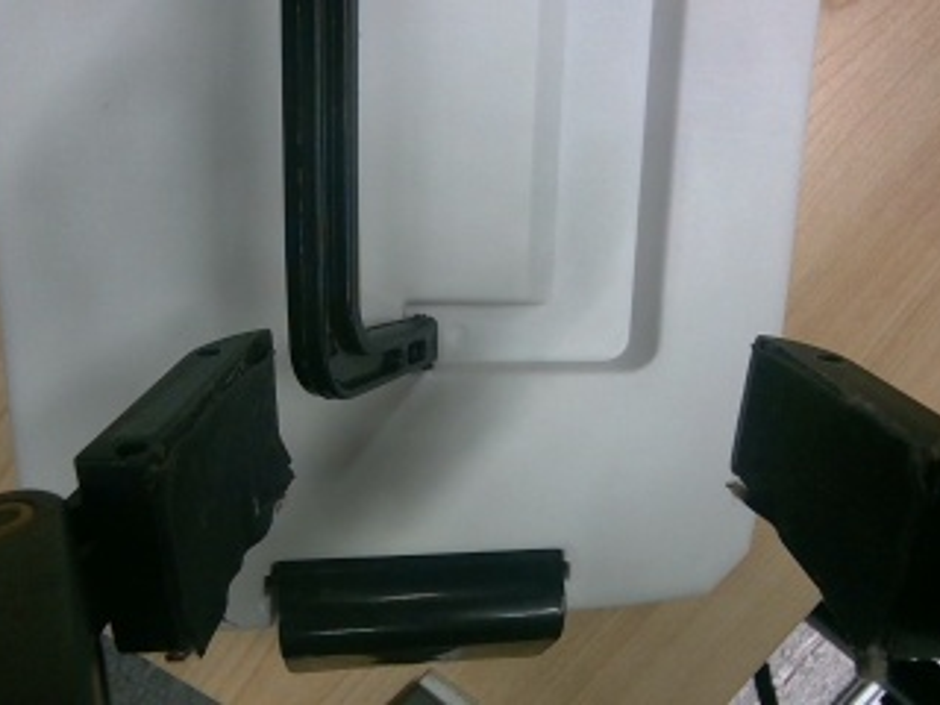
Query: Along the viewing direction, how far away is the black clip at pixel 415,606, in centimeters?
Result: 14.8cm
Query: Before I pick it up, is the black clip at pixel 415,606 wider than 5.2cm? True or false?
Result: False
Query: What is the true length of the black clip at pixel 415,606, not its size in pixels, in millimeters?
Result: 68mm
